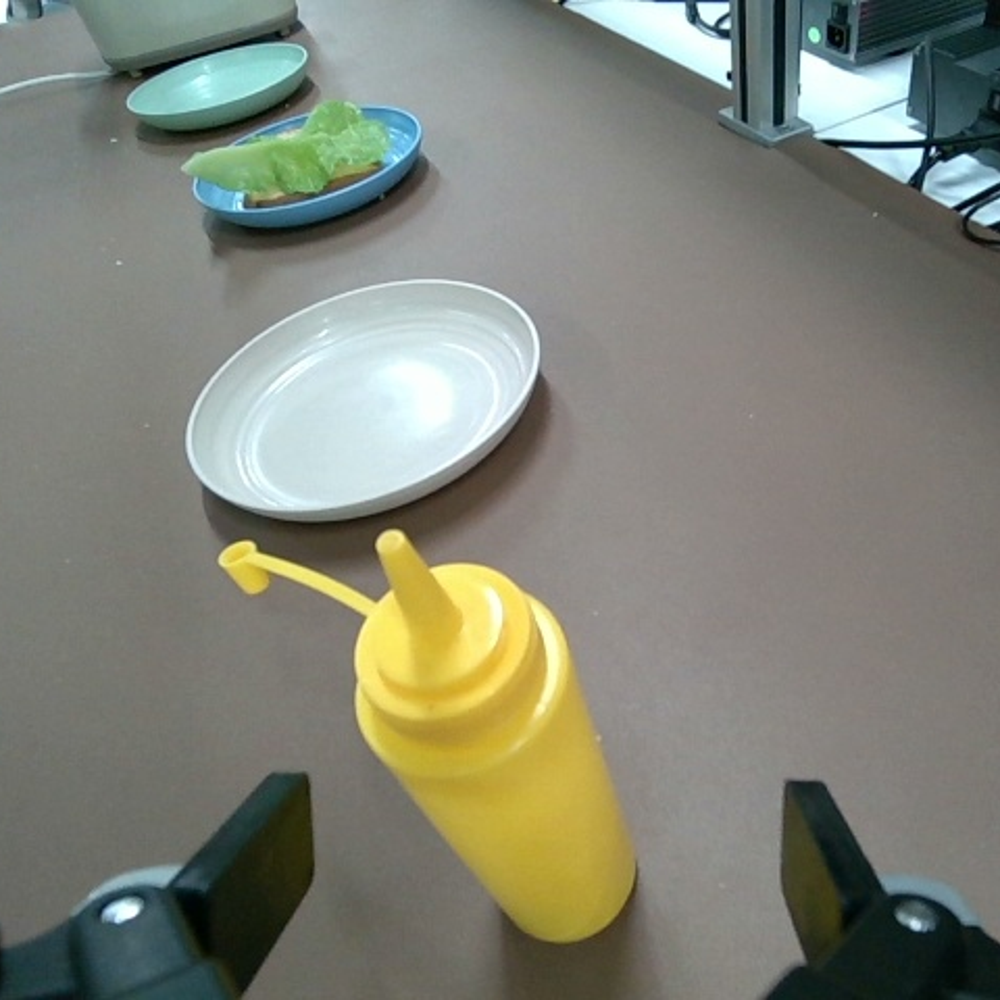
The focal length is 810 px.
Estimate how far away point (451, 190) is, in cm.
65.8
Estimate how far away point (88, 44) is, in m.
1.136
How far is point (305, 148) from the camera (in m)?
0.648
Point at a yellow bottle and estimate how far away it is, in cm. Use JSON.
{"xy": [469, 698], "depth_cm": 15.8}
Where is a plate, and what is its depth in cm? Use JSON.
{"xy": [382, 390], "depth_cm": 47.1}
